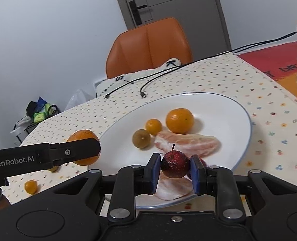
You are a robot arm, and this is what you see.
Quick check: how far is the small dark red fruit at pixel (174, 163) from the plate at pixel (233, 109)? Answer in inches. Tell me briefly.
Answer:
About 5.6 inches.
What's the range from the camera to the brown-green fruit at pixel (141, 138)? Answer in inches. Tell me briefly.
Answer:
The brown-green fruit at pixel (141, 138) sits about 10.6 inches away.
how far between the small kumquat at pixel (153, 126) and the brown-green fruit at pixel (141, 138)
Answer in inches. Tell me briefly.
Answer:
Somewhere around 1.1 inches.
What's farther from the viewpoint: the small kumquat at pixel (153, 126) or the plate at pixel (233, 109)? Tell me briefly.
Answer:
The more distant is the small kumquat.
Distance of the mandarin at pixel (179, 120) from camera < 7 inches? True or false?
Answer:
False
What's the range from the camera to the spot at (278, 61)? Answer in inches. Tell me briefly.
Answer:
14.9 inches.
